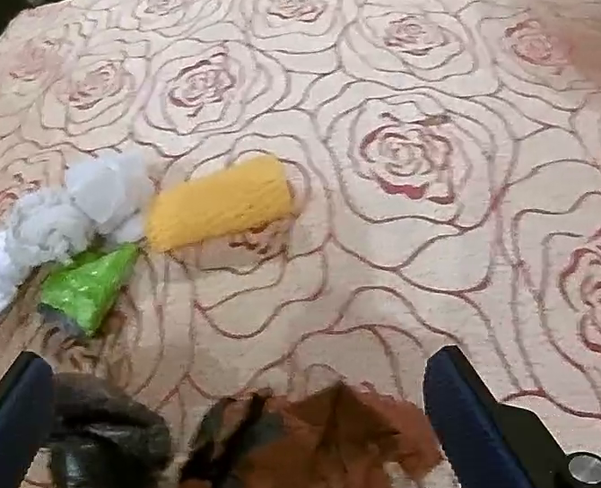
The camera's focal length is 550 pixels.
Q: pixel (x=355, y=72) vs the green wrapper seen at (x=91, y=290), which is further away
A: pixel (x=355, y=72)
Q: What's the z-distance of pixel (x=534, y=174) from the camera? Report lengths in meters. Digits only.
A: 0.293
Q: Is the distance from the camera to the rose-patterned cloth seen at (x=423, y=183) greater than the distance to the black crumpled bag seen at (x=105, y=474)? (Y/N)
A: Y
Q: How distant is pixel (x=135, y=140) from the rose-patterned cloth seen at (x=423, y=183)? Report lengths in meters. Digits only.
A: 0.196
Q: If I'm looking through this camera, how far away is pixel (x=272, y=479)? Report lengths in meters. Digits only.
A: 0.151
